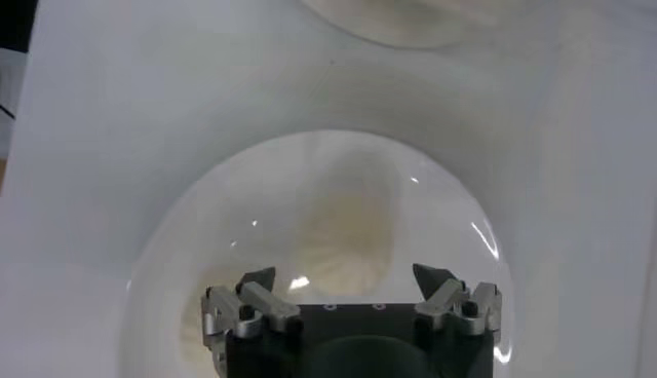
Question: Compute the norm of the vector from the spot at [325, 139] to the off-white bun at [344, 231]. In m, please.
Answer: Around 0.076 metres.

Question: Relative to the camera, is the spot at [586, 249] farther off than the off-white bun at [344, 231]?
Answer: yes

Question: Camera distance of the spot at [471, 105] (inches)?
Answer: Estimated at 12.1 inches.

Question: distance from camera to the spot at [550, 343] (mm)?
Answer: It's about 323 millimetres away.

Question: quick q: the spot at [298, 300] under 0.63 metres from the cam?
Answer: yes

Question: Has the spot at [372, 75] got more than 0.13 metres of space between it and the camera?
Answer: yes

